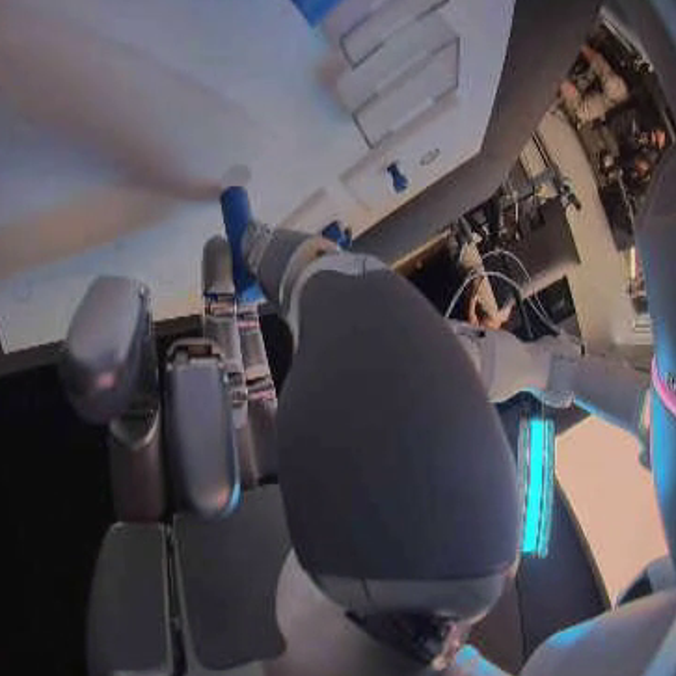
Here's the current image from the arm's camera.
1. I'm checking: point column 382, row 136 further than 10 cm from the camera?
yes
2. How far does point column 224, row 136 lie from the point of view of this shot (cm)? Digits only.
9.9
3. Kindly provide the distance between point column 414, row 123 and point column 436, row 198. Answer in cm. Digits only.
25.8
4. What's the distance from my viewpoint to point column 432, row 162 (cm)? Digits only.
24.0
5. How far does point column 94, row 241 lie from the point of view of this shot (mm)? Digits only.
89
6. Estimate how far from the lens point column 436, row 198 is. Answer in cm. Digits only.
39.0
